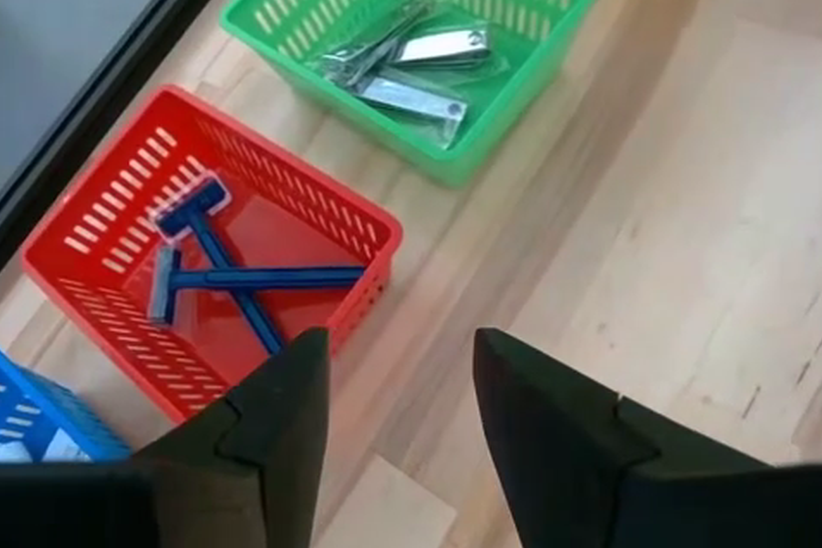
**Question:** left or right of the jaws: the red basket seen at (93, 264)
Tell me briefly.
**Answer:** Left for the red basket seen at (93, 264).

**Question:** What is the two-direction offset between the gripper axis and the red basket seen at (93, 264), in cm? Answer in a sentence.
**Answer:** It's 14.6 cm to the left and 4.5 cm down in the gripper's frame.

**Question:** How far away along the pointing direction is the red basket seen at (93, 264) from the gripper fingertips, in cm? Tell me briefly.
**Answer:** Approximately 17.3 cm.

